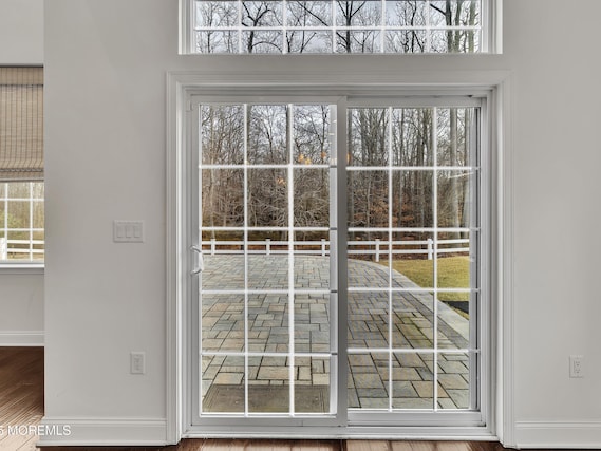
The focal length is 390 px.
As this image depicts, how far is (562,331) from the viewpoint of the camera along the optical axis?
6.71 ft

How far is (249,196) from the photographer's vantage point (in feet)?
7.16

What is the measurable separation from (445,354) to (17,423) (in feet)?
8.06

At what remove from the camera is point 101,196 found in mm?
2083

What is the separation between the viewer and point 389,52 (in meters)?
2.19

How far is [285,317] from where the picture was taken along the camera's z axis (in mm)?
2194

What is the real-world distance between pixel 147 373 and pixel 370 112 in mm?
1847

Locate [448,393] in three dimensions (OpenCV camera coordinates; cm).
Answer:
(83, 94, 221)

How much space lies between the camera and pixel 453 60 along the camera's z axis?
2045 mm

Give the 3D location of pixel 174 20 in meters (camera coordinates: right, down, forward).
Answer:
(-0.66, -1.07, 2.07)

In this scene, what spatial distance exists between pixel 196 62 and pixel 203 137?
39 centimetres

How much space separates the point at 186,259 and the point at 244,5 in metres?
1.46

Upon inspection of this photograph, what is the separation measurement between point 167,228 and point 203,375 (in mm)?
848

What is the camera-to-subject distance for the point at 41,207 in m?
3.53

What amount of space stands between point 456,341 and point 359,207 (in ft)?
3.05

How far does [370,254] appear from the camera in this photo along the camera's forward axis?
2.20 metres

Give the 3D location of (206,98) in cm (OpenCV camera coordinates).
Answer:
(-51, -69, 216)

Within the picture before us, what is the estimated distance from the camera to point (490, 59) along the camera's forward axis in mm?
2040
